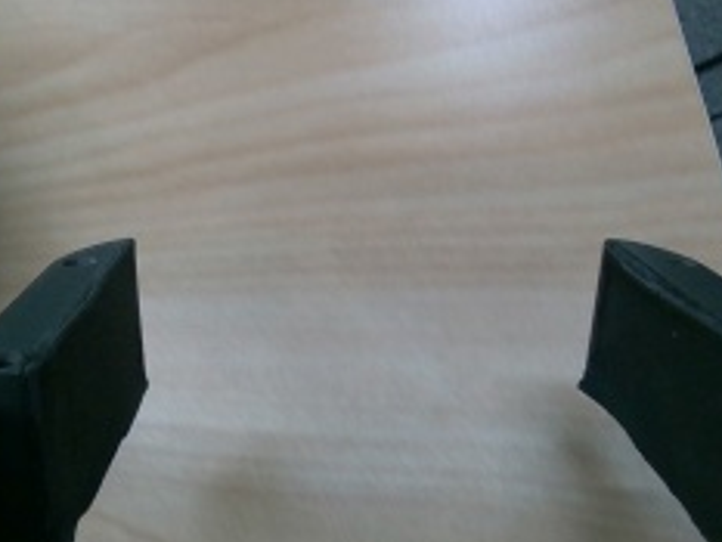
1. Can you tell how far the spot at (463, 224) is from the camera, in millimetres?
141 mm from the camera.
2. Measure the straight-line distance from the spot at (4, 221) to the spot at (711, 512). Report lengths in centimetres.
Best guess: 15.1 cm.
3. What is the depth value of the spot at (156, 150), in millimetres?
Roughly 161 mm.
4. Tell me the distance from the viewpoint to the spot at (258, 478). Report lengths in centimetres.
Maybe 12.0 cm.
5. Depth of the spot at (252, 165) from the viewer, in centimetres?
Approximately 15.5 cm.
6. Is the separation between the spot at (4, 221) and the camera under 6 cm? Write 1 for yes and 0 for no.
0
